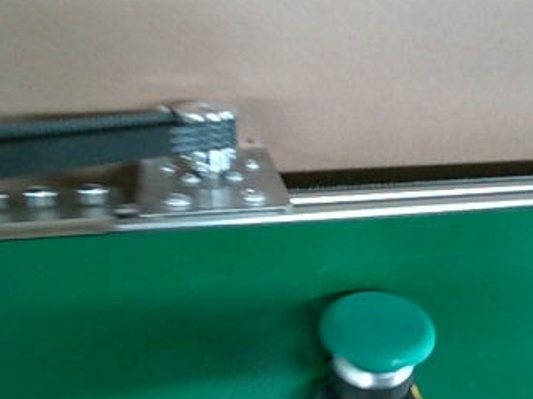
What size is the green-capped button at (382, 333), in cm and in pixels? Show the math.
True size ≈ 4.0 cm
Edge pixels: (321, 333), (434, 333)
Apparent size = 434 − 321 = 113 px
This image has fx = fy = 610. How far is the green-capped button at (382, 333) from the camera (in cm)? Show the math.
Distance from the camera = focal length × true size ÷ apparent size = 610 × 4.0 ÷ 113 = 21.6 cm
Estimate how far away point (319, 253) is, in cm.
20.6
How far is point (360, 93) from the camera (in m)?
0.26
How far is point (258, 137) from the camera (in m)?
0.25
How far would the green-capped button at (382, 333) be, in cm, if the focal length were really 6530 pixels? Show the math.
Distance from the camera = focal length × true size ÷ apparent size = 6530 × 4.0 ÷ 113 = 231.2 cm
